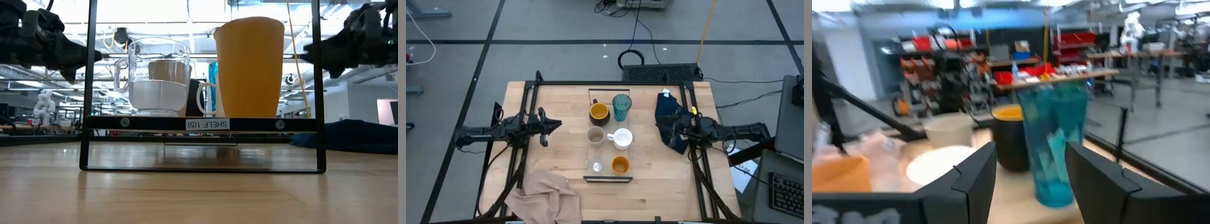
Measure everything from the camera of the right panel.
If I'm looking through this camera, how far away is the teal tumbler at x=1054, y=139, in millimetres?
The distance between the lens and the teal tumbler at x=1054, y=139 is 252 millimetres.

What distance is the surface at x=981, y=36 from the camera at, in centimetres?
The camera is separated from the surface at x=981, y=36 by 405.0 centimetres.

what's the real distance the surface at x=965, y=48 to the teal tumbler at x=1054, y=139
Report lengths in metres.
The direct distance between the surface at x=965, y=48 and the teal tumbler at x=1054, y=139 works out to 2.197 metres.

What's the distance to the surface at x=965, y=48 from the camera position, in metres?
The surface at x=965, y=48 sits 2.256 metres from the camera.

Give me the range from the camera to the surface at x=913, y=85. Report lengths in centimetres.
The surface at x=913, y=85 lies at roughly 231.3 centimetres from the camera.

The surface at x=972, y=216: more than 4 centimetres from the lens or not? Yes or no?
yes

